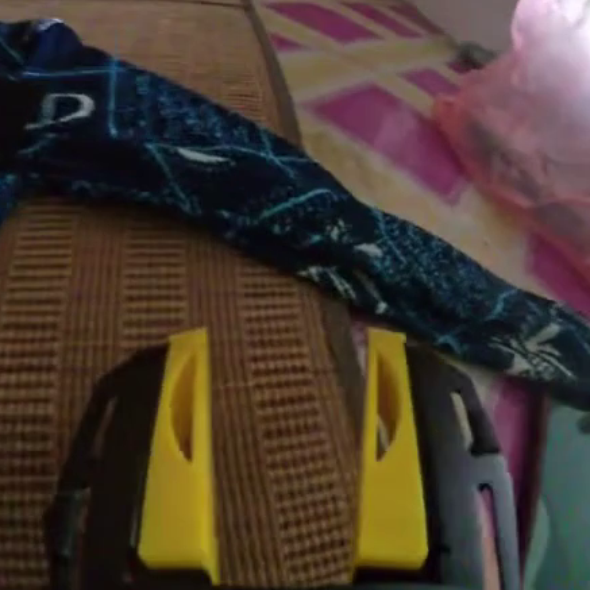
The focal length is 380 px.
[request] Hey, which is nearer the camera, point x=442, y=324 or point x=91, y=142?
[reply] point x=91, y=142
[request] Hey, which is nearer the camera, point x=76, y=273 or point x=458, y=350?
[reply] point x=76, y=273
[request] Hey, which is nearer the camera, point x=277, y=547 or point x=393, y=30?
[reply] point x=277, y=547
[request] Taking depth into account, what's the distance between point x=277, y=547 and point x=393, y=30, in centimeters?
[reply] 116.3cm
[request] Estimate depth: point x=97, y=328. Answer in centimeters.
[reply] 22.3cm
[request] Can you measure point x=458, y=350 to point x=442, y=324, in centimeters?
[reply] 2.6cm
